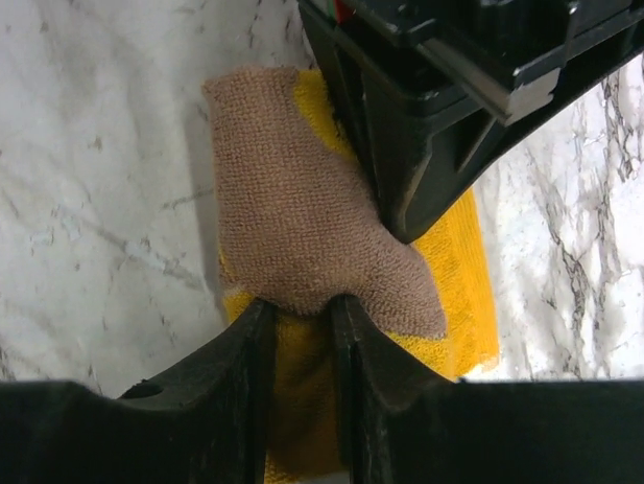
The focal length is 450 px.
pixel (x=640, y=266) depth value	243 mm
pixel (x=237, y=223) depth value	141 mm
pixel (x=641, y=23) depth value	102 mm
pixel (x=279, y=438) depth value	142 mm
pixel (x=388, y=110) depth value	96 mm
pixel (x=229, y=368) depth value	84 mm
